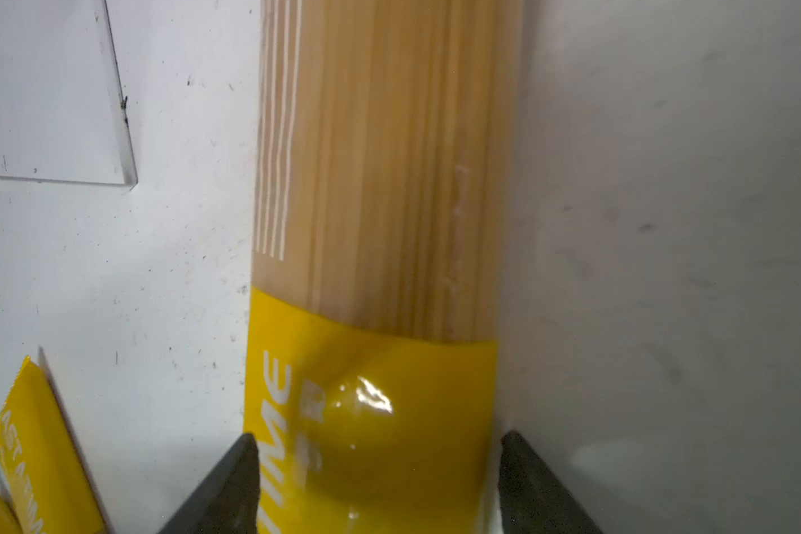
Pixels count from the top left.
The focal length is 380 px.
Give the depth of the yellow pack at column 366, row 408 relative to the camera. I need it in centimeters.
about 9.2 cm

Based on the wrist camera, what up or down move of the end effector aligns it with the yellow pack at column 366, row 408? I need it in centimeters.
up by 1.1 cm

